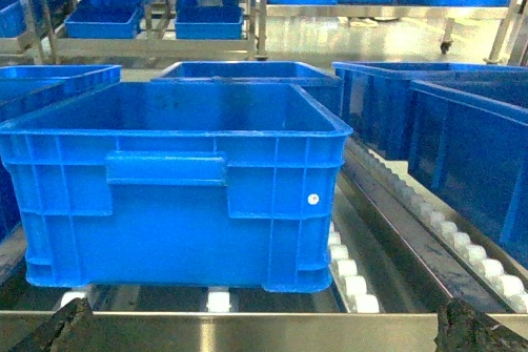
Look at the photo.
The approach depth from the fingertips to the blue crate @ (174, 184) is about 24.8 centimetres.
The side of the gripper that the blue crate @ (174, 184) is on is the left.
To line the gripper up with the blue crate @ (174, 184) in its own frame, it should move 5.3 centimetres left and 8.4 centimetres down.
